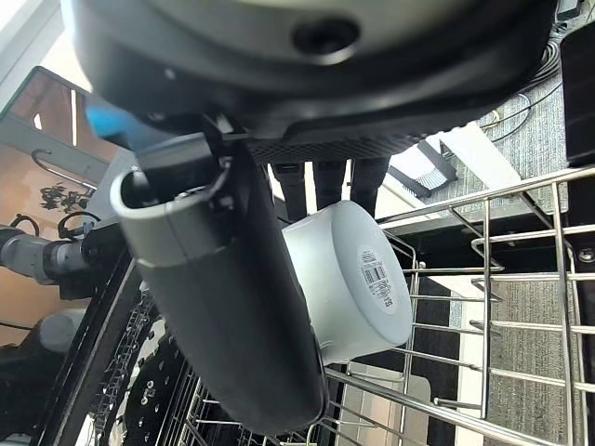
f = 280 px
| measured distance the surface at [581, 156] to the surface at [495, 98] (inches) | 5.8 |
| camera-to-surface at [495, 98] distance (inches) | 2.2 |
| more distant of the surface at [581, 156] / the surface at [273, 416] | surface at [581, 156] |
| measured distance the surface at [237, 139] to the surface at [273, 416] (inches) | 3.0 |
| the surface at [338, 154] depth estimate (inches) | 3.3 |
